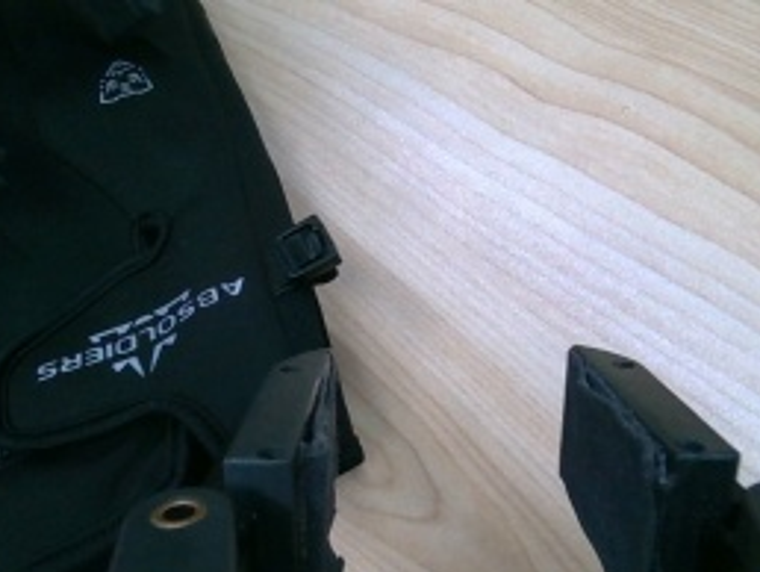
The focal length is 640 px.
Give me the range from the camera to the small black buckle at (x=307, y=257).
151mm from the camera.

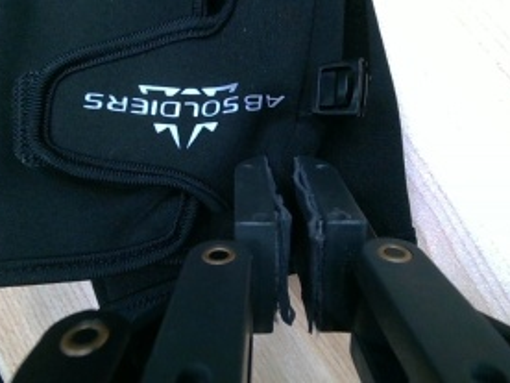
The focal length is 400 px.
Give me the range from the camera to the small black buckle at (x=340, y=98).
87mm from the camera.

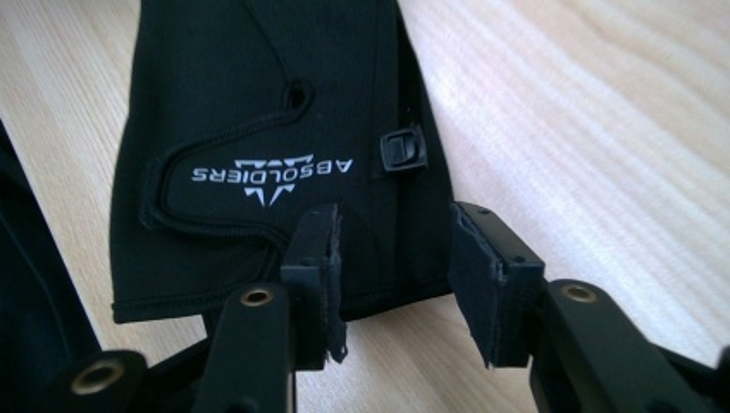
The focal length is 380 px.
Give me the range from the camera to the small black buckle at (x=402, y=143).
109mm from the camera.

